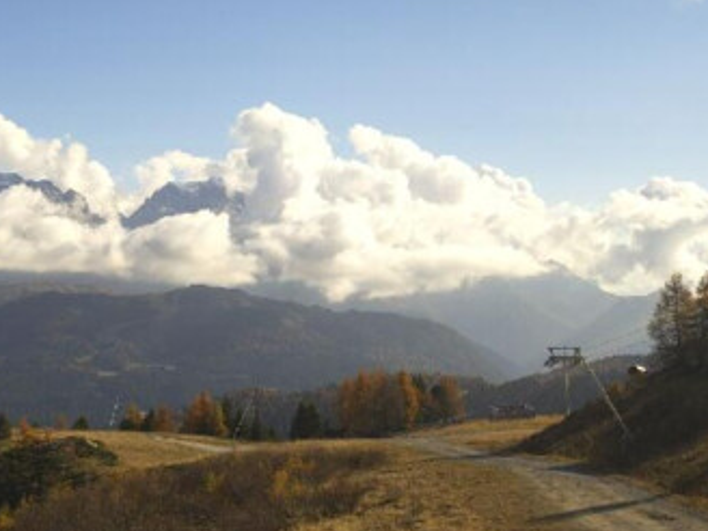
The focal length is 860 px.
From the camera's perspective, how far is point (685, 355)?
68828 mm

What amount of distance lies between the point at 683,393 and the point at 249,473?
28.2 m

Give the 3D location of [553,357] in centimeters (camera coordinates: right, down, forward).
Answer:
(1079, 498, 4613)

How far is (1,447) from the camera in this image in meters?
79.0

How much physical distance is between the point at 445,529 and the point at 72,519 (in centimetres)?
1569

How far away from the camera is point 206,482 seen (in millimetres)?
41796

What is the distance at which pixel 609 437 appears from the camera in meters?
53.8

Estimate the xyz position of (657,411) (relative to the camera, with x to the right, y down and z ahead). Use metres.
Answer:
(18.81, 9.07, 52.82)

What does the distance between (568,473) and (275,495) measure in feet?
61.0

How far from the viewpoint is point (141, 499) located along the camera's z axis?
132 feet

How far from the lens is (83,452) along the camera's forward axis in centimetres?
7271

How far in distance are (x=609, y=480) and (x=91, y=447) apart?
4712 centimetres

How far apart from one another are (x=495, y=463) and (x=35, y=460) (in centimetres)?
4017

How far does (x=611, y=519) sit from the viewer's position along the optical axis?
32.5 m

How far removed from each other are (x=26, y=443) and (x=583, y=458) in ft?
166

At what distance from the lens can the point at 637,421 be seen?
5324 cm

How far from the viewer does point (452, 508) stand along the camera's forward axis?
1402 inches

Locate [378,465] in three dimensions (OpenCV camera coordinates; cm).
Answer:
(157, 1249, 5341)
